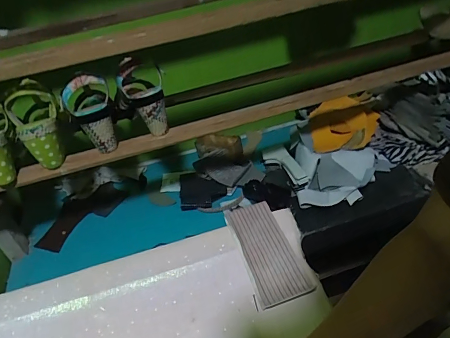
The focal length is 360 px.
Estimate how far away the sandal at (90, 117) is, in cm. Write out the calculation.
Opposite edges: (88, 72), (101, 153)
Actual span ≈ 14.9 cm
Span in the image = sqrt((101 - 88)^2 + (153 - 72)^2) = 82 px
Depth = focal length * actual span / span in the image = 360 * 14.9 / 82 = 65.4 cm
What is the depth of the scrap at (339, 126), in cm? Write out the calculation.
Opposite edges: (309, 116), (379, 116)
Actual span ≈ 17.7 cm
Span in the image = 379 - 309 = 70 px
Depth = focal length * actual span / span in the image = 360 * 17.7 / 70 = 91.0 cm
